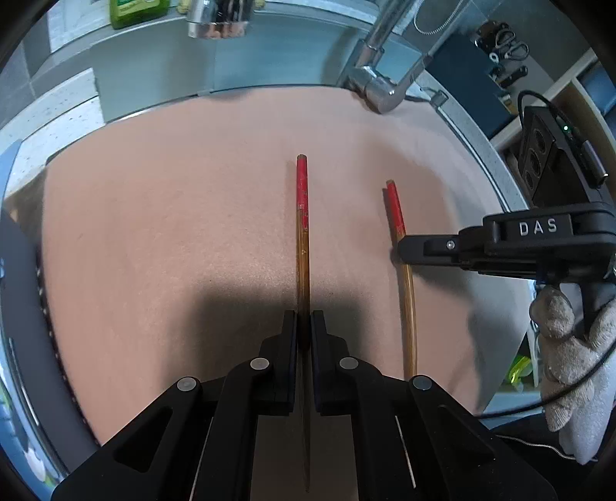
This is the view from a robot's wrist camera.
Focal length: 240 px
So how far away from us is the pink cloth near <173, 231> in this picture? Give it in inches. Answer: 5.2 inches or so.
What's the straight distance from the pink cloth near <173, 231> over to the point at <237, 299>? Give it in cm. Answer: approx 6.0 centimeters
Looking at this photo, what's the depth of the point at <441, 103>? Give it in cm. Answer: 35.5 centimeters from the camera.
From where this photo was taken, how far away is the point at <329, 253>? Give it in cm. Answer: Looks like 15.7 centimeters.
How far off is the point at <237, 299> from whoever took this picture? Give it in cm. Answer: The depth is 13.1 centimeters.
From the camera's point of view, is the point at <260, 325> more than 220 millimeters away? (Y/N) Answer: N
